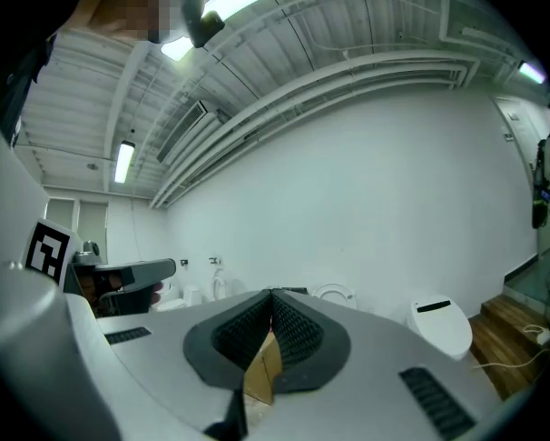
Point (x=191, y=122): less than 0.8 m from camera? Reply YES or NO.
NO
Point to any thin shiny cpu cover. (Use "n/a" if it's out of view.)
n/a
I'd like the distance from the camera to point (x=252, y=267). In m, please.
1.63
